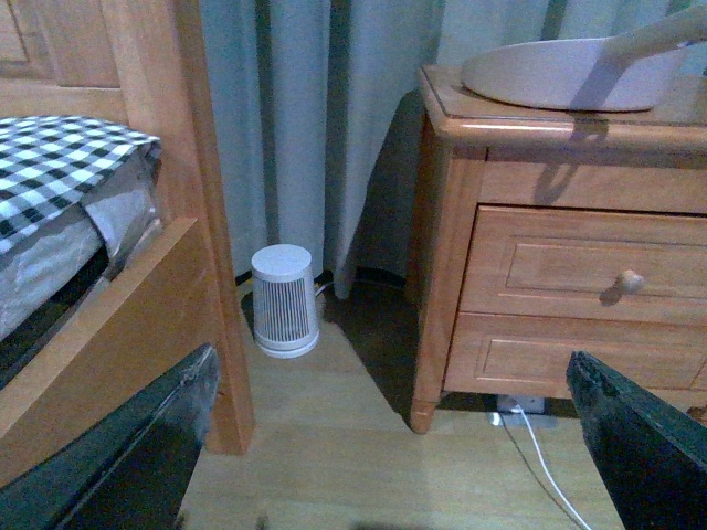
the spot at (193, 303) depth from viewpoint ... 45 cm
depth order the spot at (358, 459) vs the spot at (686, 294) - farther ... the spot at (358, 459)
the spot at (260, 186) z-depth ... 91 cm
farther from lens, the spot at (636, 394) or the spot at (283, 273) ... the spot at (283, 273)
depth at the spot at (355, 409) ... 75 cm
